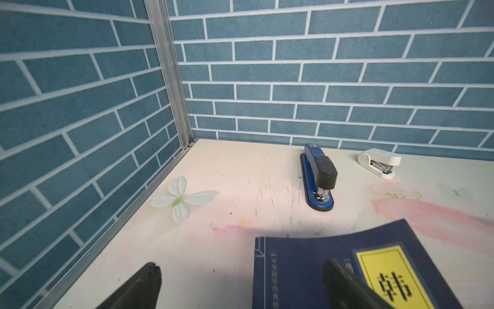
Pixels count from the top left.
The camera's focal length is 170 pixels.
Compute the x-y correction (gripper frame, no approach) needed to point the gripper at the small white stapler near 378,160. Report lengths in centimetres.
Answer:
25.7cm right, 5.1cm down
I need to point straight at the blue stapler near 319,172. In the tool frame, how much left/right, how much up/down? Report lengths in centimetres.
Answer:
11.6cm right, 3.6cm down
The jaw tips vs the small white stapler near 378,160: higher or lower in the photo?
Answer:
lower
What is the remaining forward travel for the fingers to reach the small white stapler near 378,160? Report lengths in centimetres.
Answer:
23.1cm
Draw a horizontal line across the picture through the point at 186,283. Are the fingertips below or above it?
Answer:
above
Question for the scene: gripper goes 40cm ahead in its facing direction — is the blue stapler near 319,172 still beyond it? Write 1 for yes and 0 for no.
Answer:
0
